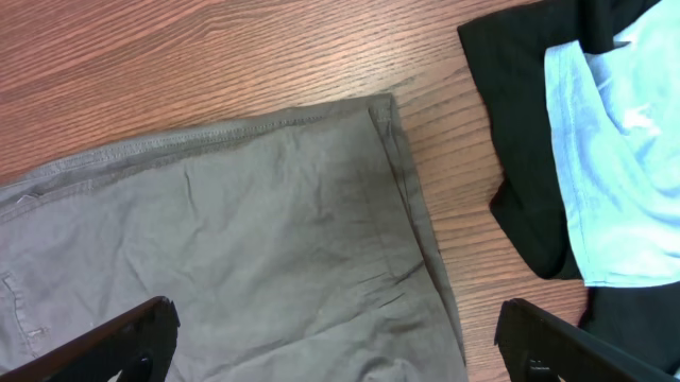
the spot at [273, 21] or the spot at [47, 154] nearer to camera
Going with the spot at [273, 21].
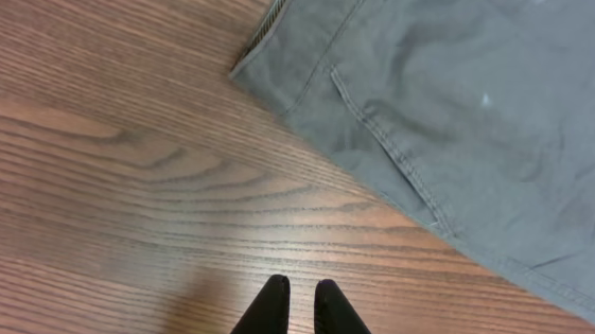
the spot at [583, 269] or the spot at [219, 125] nearer to camera
Going with the spot at [219, 125].
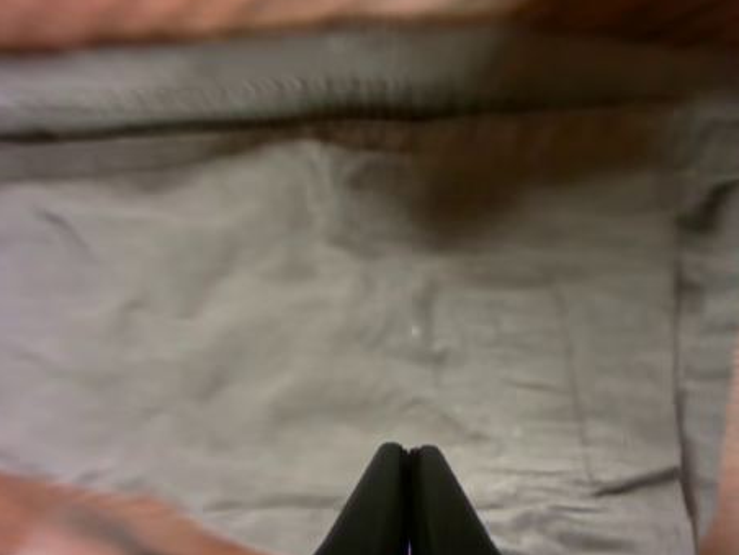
the spot at [407, 297] or the spot at [723, 167] nearer to camera
Going with the spot at [723, 167].
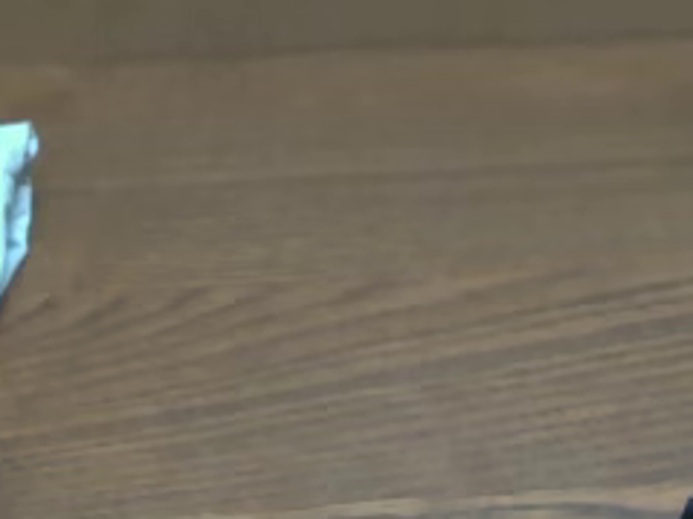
the spot at [592, 181] or the spot at [137, 317] nearer to camera
Going with the spot at [137, 317].
